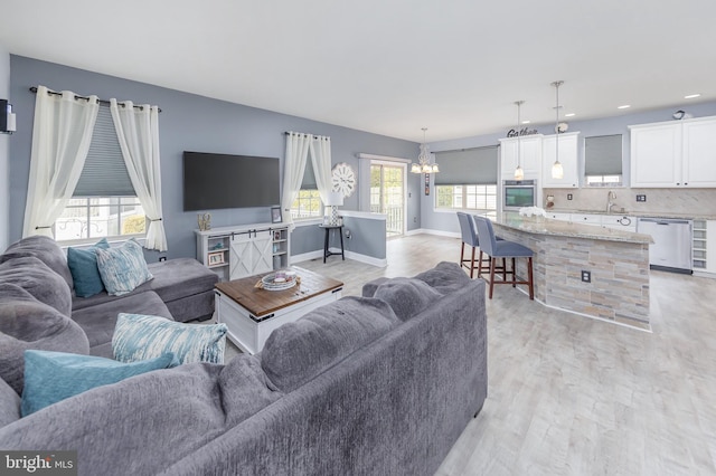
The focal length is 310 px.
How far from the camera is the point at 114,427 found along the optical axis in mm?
578

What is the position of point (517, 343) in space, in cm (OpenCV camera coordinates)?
(141, 93, 272)

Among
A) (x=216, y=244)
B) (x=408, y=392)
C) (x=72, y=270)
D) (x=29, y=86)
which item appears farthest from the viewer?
(x=216, y=244)

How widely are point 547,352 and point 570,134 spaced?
5.08m

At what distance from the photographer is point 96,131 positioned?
359 centimetres

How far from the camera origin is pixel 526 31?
2.69 m

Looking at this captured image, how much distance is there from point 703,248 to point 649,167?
1.50m

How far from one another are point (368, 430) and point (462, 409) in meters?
0.87

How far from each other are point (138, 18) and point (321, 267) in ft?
13.0

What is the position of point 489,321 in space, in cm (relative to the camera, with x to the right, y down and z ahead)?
(136, 86, 319)

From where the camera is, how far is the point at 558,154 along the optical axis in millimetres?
6074

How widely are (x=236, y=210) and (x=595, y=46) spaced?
4895mm

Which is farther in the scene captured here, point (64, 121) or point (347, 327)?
point (64, 121)

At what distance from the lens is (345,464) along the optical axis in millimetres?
944

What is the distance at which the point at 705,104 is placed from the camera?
4.89m

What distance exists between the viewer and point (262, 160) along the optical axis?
201 inches

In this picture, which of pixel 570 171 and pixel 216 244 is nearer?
pixel 216 244

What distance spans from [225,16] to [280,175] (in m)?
3.10

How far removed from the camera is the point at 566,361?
2.43 metres

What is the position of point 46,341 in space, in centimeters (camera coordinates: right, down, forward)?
(-118, 39, 117)

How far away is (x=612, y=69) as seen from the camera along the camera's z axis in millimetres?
3543

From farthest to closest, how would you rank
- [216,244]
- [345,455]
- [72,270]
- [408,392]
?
1. [216,244]
2. [72,270]
3. [408,392]
4. [345,455]

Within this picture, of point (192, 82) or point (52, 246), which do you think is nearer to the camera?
point (52, 246)
